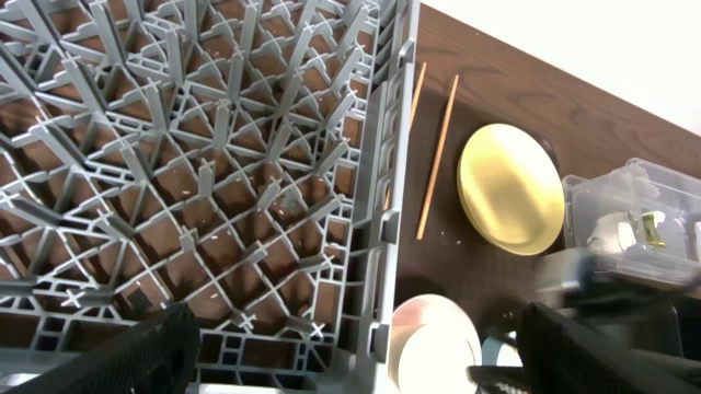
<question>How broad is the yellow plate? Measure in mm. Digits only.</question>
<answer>182</answer>
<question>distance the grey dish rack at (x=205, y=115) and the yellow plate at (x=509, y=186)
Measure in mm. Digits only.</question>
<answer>400</answer>
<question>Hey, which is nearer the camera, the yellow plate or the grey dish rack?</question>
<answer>grey dish rack</answer>
